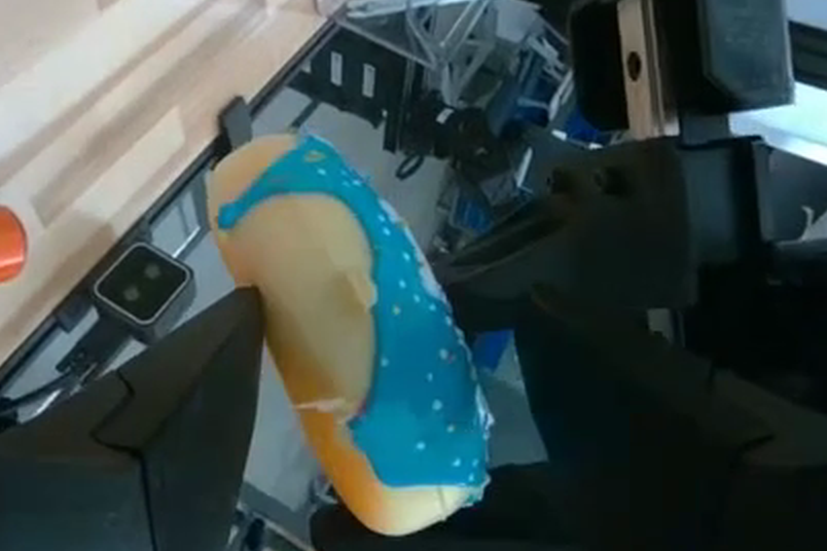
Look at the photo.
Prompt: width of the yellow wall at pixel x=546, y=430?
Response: I can't find the yellow wall in this picture.

Prompt: Quick check: width of the doughnut at pixel x=354, y=356?
Response: Roughly 3.1 centimeters.

